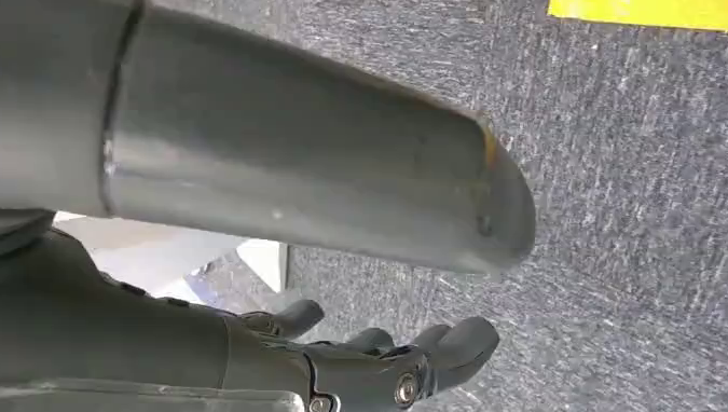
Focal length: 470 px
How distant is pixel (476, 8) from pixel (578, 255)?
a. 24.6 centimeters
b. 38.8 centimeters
b.
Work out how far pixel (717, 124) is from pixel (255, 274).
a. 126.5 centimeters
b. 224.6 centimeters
a.
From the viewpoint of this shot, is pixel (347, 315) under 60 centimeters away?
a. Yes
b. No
b.
